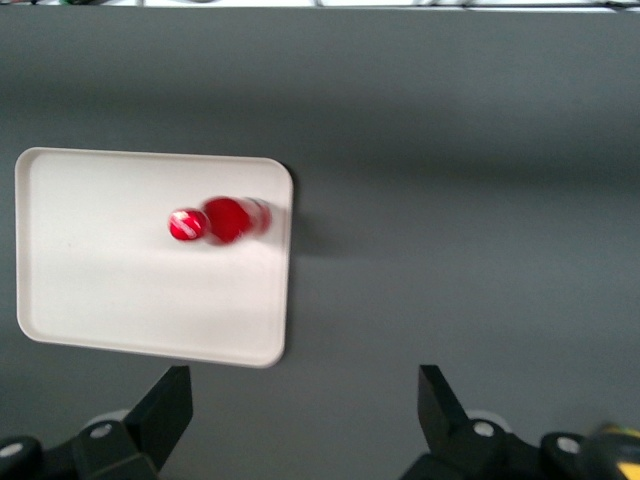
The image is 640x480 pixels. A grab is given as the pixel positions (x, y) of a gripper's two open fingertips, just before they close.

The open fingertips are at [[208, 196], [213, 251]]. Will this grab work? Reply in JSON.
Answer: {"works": true}

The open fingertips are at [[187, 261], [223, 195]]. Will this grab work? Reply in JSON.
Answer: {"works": true}

